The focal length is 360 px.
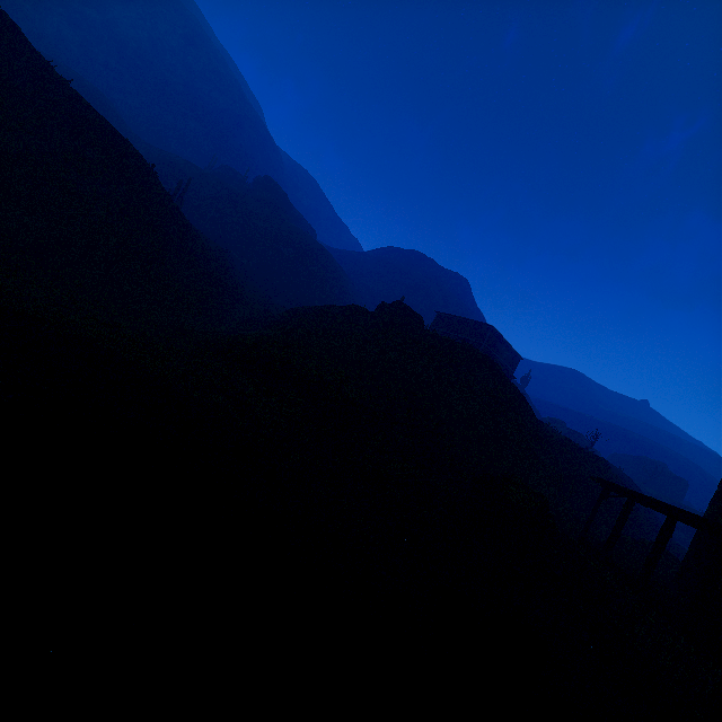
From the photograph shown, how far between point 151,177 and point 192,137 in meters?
60.8

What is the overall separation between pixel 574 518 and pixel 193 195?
2346 inches

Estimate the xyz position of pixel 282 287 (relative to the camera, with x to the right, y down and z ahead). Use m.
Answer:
(-11.42, -10.76, 52.56)

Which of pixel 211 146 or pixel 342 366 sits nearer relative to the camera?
pixel 342 366

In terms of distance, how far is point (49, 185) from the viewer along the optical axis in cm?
1920

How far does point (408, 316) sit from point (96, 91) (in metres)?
62.2

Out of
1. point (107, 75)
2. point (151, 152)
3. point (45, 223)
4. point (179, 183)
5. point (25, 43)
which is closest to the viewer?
point (45, 223)

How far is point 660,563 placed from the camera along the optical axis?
2077 centimetres

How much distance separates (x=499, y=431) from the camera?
72.6 ft

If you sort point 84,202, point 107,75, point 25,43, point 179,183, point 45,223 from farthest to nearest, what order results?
point 107,75
point 179,183
point 25,43
point 84,202
point 45,223

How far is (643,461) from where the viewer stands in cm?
6250

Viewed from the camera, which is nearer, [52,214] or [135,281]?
[52,214]

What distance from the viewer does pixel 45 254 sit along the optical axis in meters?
17.9

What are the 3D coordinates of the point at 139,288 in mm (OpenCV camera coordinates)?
(-13356, -4384, 21750)

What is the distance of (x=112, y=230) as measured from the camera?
69.5 feet

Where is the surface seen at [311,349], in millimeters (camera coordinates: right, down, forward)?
(-2946, -711, 21672)

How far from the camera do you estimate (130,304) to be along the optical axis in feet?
68.4

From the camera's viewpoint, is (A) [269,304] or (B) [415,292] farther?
(B) [415,292]

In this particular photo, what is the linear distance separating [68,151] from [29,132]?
5.44 feet

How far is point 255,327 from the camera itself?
2972cm

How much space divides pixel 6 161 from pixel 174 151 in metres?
62.7

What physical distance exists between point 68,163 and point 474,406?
27412mm

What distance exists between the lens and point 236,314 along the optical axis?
107 feet
